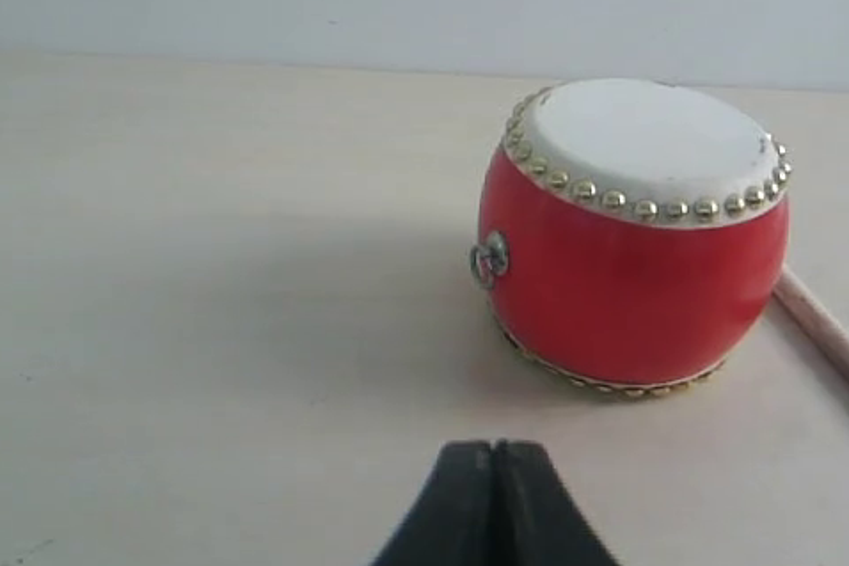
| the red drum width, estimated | 134 mm |
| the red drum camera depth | 345 mm |
